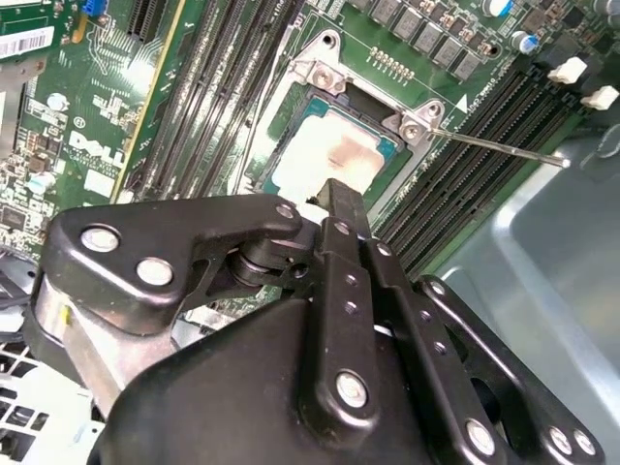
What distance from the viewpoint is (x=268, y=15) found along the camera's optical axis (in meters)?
0.151

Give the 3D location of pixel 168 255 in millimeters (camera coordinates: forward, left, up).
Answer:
(75, 27, -5)

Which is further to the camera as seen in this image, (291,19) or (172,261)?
(291,19)

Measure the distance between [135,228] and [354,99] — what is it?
0.400 feet

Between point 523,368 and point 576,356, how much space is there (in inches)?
2.13

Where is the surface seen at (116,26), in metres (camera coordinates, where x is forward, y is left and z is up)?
(0.155, 0.078, 0.083)

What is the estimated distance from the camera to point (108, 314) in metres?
0.067

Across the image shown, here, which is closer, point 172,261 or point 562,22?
point 172,261

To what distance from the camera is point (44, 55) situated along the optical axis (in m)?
0.137

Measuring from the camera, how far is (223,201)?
0.102m

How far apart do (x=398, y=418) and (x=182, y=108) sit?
0.152 metres

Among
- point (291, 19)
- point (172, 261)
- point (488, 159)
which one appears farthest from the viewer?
point (488, 159)

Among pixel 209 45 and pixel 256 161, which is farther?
pixel 256 161

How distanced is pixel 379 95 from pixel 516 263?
101mm

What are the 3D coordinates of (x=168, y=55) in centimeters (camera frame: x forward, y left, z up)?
(13.4, 4.9, 6.1)

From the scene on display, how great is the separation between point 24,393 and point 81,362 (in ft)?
0.734

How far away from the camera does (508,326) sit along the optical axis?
167 millimetres

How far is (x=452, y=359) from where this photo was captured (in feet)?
0.272

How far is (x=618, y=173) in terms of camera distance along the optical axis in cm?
15.5

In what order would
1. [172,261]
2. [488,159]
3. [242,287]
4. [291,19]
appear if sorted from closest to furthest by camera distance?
[172,261]
[242,287]
[291,19]
[488,159]

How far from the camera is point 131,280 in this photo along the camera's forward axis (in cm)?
6.5

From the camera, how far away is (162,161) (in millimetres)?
183

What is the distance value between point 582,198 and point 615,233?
2.6 cm
